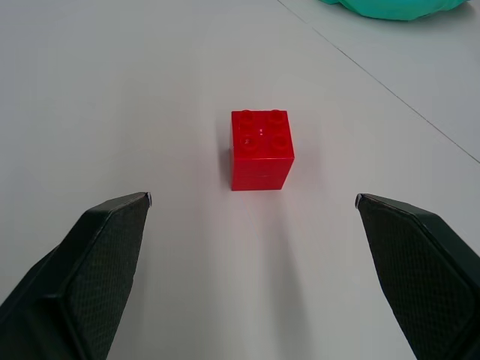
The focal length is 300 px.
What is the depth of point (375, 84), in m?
0.24
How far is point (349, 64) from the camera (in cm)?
24.7
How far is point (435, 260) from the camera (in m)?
0.06
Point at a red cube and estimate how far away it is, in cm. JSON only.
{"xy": [261, 150], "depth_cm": 14.5}
